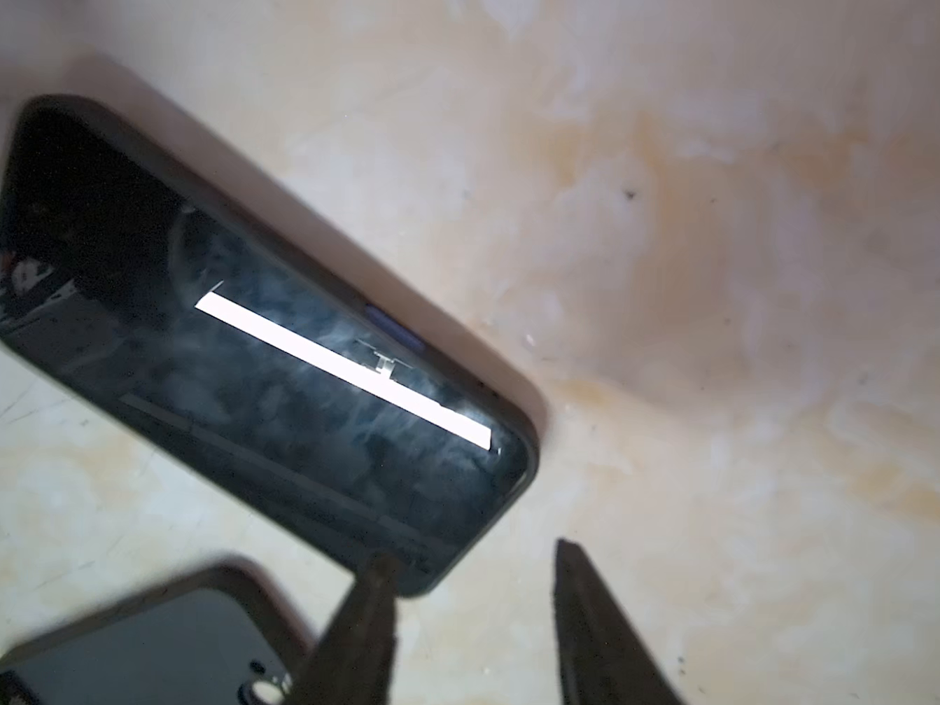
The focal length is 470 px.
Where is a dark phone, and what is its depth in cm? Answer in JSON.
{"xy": [150, 295], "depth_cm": 12.5}
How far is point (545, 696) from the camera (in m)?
0.165
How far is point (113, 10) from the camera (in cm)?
10.8
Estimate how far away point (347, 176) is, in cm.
11.3
